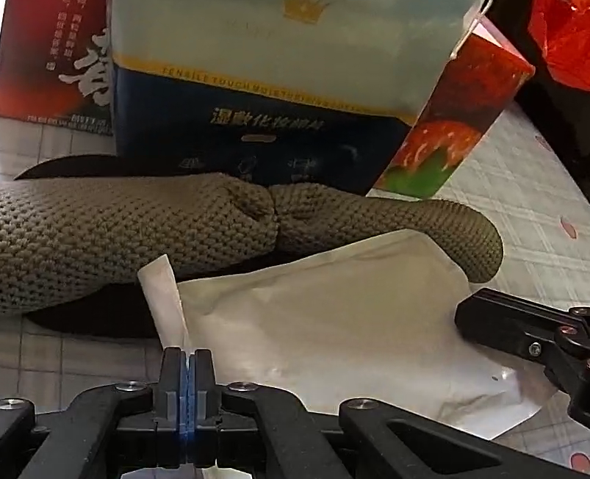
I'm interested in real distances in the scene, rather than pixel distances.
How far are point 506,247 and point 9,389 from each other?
372 millimetres

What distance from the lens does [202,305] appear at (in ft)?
0.60

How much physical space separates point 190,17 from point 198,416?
17.5cm

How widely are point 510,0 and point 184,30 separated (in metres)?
0.73

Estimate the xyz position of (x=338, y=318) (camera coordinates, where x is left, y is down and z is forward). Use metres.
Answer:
(-0.017, 0.030, 0.207)

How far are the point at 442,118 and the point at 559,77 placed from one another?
289mm

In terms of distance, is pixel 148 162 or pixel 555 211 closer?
pixel 148 162

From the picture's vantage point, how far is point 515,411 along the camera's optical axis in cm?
21.1

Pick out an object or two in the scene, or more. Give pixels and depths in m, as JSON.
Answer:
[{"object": "rolled grey knit cloth", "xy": [120, 242], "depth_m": 0.196}, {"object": "flat white plastic pouch", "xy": [330, 323], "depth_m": 0.204}]

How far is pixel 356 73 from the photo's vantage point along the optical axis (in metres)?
0.26

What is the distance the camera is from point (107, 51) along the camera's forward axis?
24.2cm

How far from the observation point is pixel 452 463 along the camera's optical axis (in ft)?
0.27

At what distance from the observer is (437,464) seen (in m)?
0.08

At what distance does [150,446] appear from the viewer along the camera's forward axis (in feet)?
0.30

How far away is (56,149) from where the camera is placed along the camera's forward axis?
0.26 m

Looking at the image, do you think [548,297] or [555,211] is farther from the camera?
[555,211]

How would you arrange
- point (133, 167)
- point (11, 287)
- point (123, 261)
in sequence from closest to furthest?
point (11, 287) → point (123, 261) → point (133, 167)

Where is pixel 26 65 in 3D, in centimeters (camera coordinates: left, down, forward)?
(12.8, -8.6, 23.5)
